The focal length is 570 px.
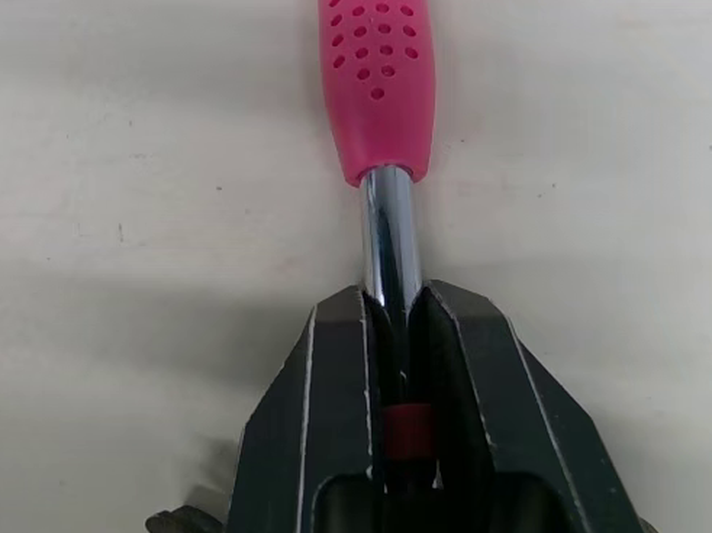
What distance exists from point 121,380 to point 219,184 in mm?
39

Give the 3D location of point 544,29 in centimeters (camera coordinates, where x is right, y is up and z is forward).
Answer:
(3.9, 5.0, 12.0)

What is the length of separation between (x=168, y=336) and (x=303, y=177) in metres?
0.038

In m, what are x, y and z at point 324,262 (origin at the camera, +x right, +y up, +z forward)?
(-0.006, 0.001, 0.101)

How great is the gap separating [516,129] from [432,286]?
0.138ft

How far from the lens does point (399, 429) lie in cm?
7.7

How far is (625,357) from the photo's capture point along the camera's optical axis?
97 millimetres

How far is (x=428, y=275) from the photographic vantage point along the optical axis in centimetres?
10.1

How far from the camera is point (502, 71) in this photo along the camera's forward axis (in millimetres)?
116

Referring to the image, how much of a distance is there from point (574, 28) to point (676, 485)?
91 mm

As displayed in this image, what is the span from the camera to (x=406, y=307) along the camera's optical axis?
90 mm

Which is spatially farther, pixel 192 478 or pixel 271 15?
pixel 271 15

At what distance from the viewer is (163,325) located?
0.097 m

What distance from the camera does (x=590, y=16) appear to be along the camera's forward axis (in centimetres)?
12.2

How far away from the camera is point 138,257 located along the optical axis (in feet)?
0.330

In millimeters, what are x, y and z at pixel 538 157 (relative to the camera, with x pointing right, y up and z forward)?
(35, 21, 109)

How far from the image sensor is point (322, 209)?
4.11 inches

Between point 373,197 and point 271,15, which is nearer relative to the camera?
point 373,197

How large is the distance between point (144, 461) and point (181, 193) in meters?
0.047

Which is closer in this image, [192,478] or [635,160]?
[192,478]

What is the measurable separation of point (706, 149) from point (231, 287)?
9.6 centimetres
